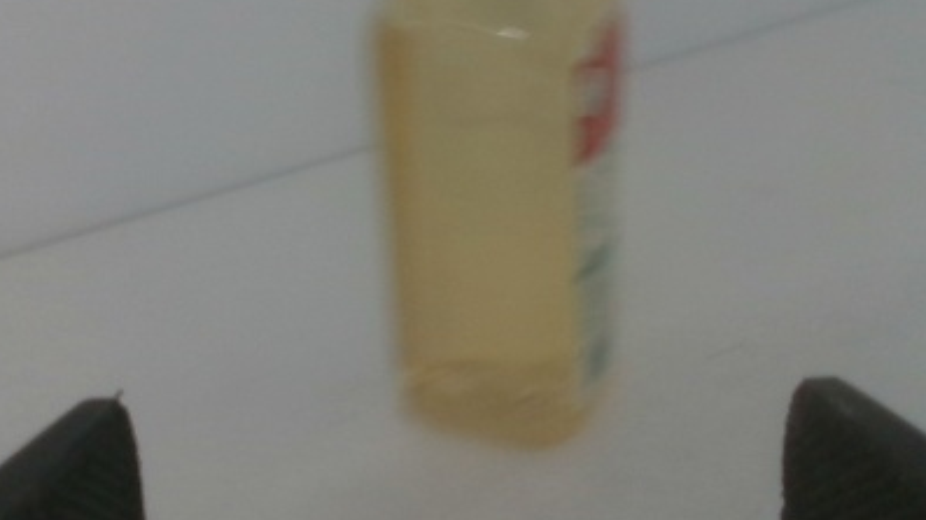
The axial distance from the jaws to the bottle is 0.170 metres.
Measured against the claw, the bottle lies right.
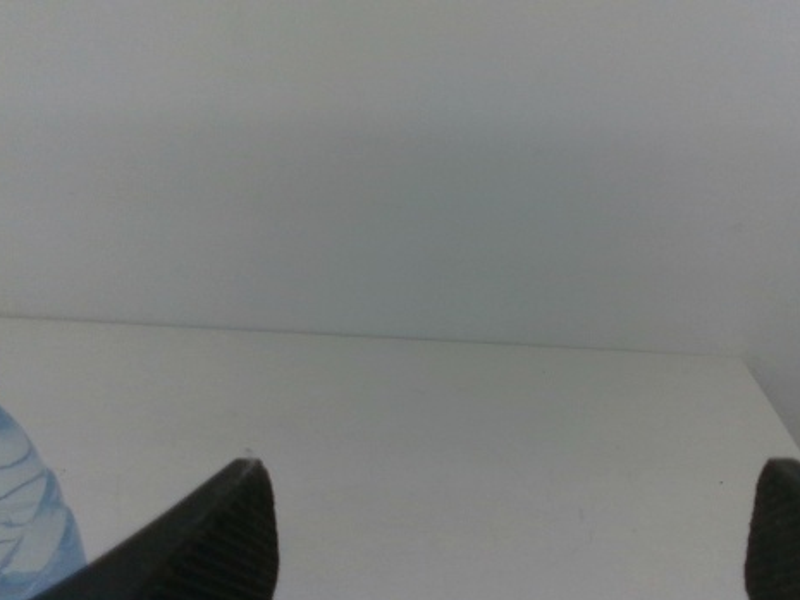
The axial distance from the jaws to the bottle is 0.094 metres.
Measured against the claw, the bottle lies left.
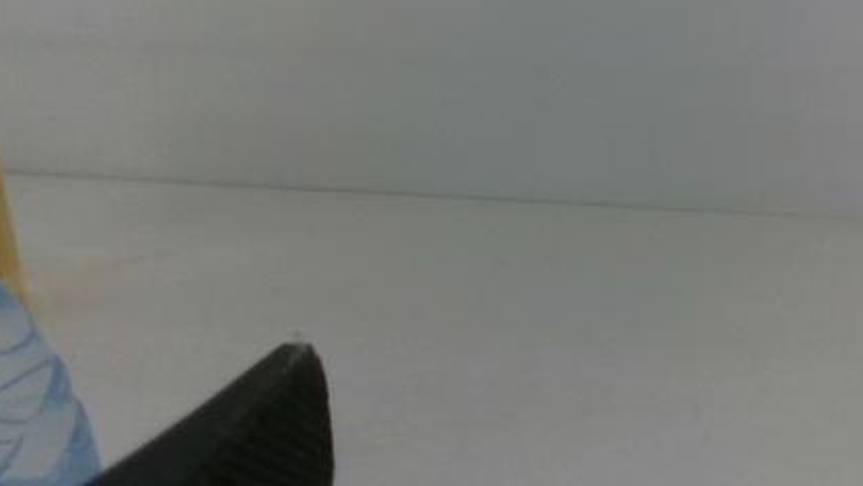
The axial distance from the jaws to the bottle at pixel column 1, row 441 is 0.094 metres.
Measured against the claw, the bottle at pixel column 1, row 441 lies left.
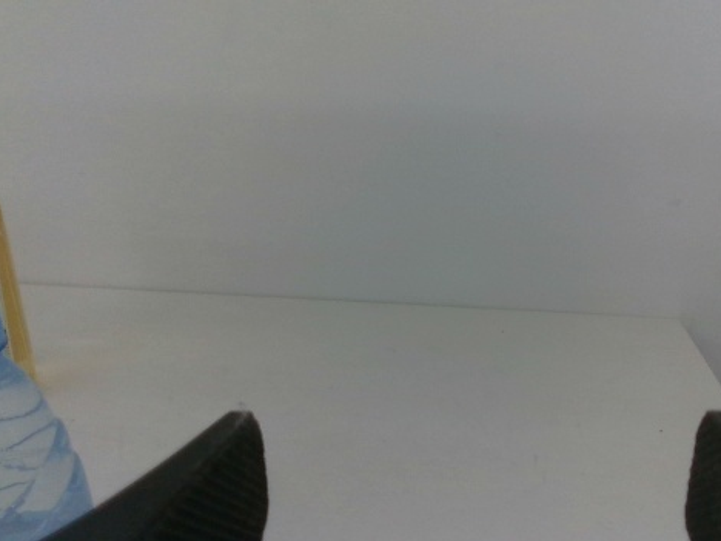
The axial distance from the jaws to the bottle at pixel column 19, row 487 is 0.094 metres.
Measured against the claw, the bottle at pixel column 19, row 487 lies left.
